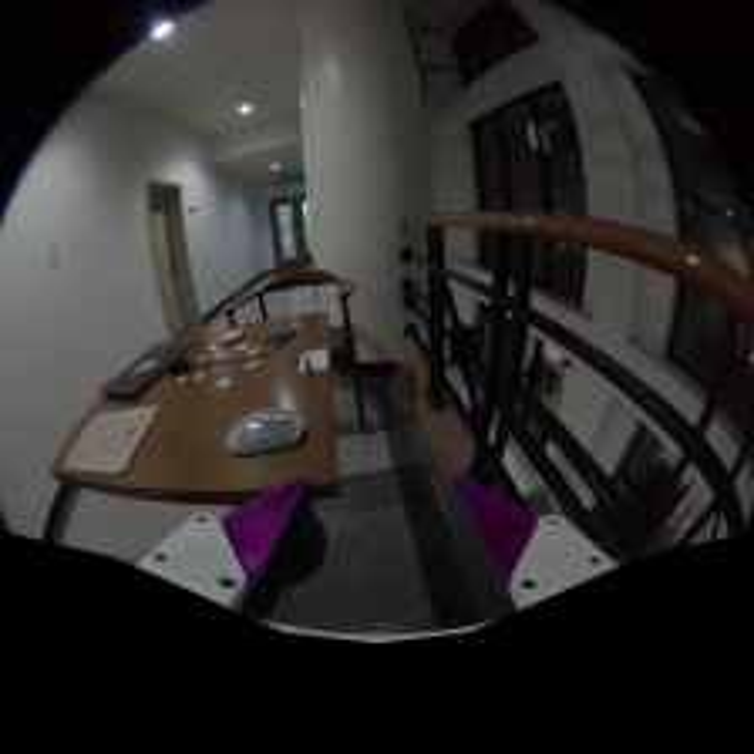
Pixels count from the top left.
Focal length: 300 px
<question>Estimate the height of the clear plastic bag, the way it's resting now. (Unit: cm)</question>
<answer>3.4 centimetres</answer>
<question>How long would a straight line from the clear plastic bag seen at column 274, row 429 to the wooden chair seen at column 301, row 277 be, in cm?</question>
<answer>133.4 centimetres</answer>
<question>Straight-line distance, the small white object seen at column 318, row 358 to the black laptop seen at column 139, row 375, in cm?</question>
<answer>54.1 centimetres</answer>
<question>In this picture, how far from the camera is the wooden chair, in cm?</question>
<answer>154.7 centimetres</answer>
